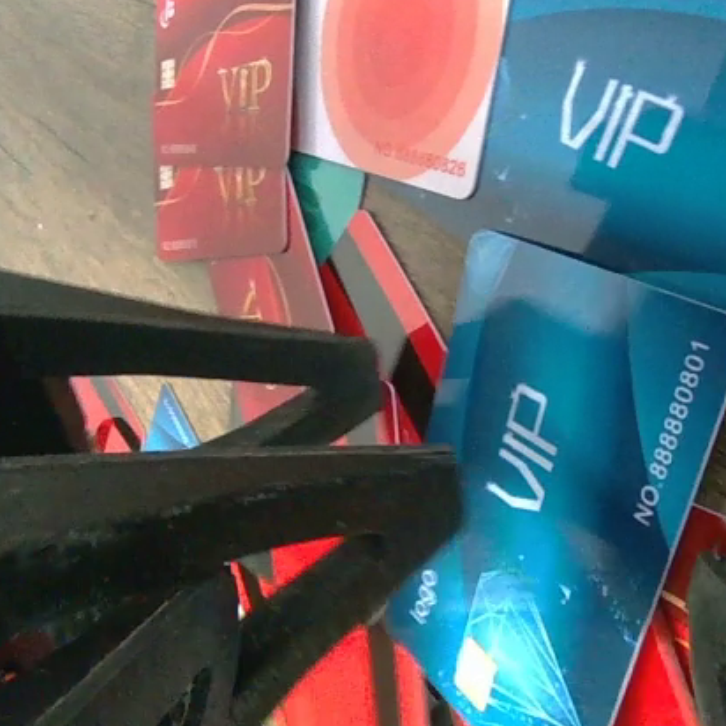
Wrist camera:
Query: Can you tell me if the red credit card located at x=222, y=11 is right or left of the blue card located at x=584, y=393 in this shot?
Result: Left.
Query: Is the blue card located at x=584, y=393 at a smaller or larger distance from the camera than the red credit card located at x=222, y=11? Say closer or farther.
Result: Closer.
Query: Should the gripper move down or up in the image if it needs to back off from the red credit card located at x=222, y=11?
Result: Down.
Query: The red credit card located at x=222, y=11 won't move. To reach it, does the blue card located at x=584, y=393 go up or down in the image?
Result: Up.
